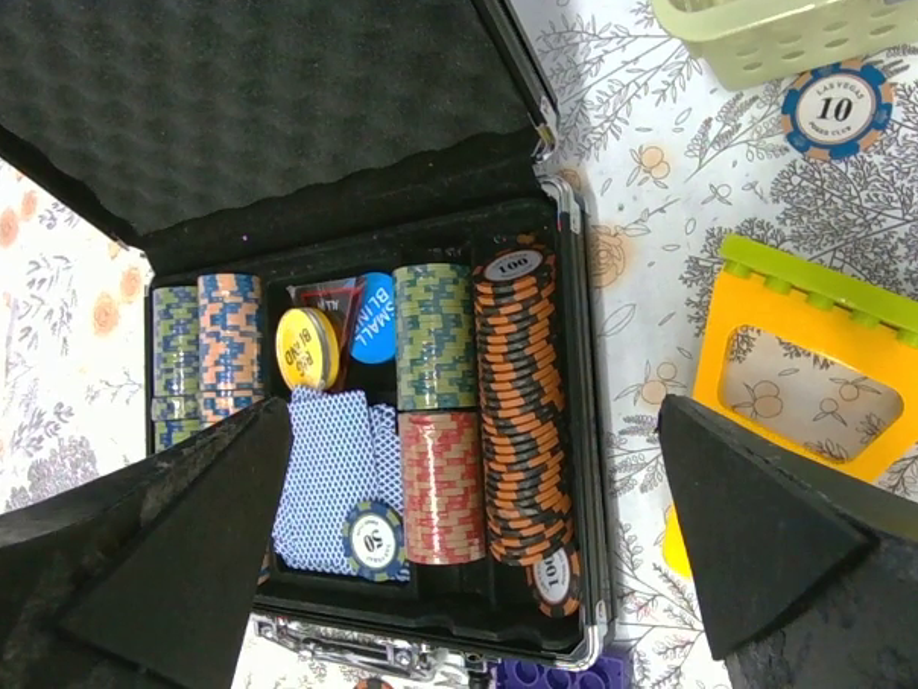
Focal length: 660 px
1. How far is the green basket seen at (791,26) from where the picture was taken?
about 225 millimetres
2. Which way is the green basket seen at (791,26) from the fingertips, left or right, and how far?
109 millimetres to the right
